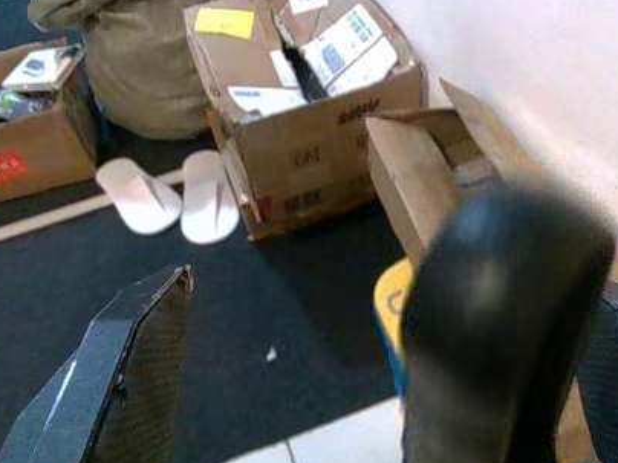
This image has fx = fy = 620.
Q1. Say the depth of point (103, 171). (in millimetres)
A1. 1236 mm.

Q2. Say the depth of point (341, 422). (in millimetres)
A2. 828 mm.

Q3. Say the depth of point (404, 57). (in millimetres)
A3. 860 mm.

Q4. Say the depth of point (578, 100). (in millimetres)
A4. 557 mm.

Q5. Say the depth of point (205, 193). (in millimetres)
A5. 1145 mm.

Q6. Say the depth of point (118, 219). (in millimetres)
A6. 1148 mm.

